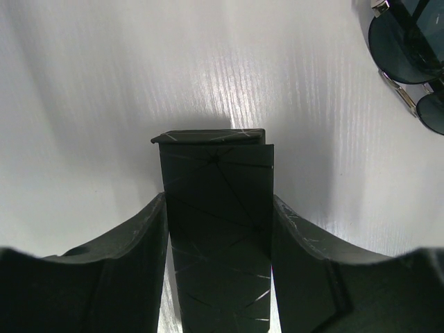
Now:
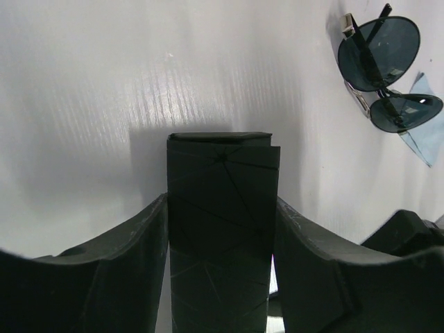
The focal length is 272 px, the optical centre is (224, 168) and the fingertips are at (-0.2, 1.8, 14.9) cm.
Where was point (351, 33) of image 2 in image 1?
[386, 7]
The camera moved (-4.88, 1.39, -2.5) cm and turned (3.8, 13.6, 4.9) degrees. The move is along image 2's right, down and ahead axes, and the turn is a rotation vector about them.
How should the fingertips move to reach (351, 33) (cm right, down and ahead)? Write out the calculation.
Same point in image 1: (386, 7)
Lens distortion: small
Without the rotation = (386, 7) rotated by (-3.8, -13.6, -4.9) degrees = (293, 35)
Parallax in x = 293 - 351 = -58 px
Pixels from centre = 293 - 224 = 69 px
Depth = (focal length × move right - pixels from centre × move ahead) / parallax = (272 × (-4.88) - 69 × (-2.5)) / (-58) = (-1327.36 - (-172.5)) / (-58) = -1154.86 / (-58) = 19.9 cm
Right of the camera ≈ 9.5 cm
Down from the camera ≈ -10.0 cm
From the fingertips = (right, down, depth) - fingertips = (9.5, -10.0, 19.9) - (-0.2, 1.8, 14.9) = (9.7, -11.8, 5.0) cm
Between the fingers? no
